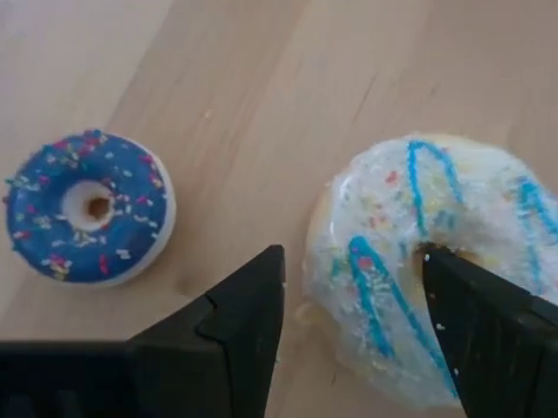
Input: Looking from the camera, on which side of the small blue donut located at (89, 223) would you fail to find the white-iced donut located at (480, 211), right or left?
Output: left
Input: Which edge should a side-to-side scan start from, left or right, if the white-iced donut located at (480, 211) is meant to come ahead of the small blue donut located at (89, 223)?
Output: right
